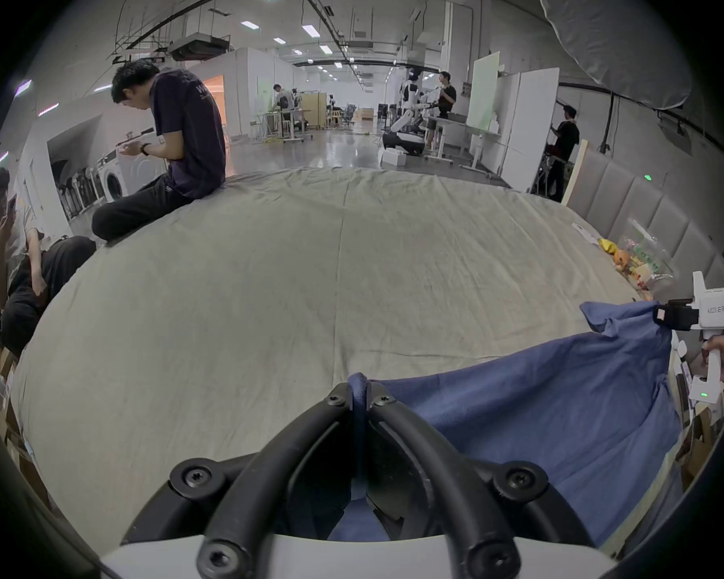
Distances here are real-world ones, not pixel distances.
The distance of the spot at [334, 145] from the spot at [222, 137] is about 3.690m.
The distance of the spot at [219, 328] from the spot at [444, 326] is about 0.281m.
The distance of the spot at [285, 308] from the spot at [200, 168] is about 0.681m.
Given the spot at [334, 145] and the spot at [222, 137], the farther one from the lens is the spot at [334, 145].
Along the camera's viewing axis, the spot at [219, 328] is 0.243m out.
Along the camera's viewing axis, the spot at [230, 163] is 3.079m out.
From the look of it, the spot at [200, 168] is 0.560m from the camera.
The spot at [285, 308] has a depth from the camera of 0.274m.
